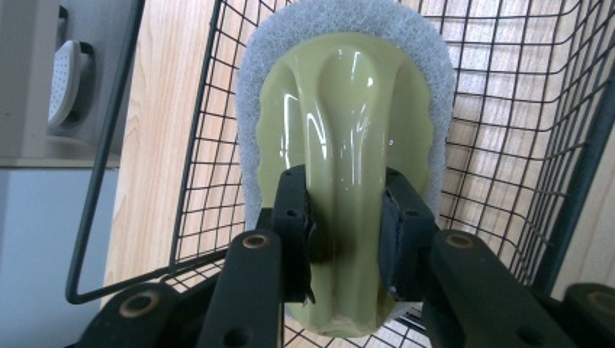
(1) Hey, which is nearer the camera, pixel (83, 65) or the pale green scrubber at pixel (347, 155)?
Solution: the pale green scrubber at pixel (347, 155)
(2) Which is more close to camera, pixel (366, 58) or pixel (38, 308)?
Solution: pixel (366, 58)
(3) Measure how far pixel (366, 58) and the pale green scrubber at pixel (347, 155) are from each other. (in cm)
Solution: 2.7 cm
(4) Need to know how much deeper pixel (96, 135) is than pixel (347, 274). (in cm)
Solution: 133.1 cm
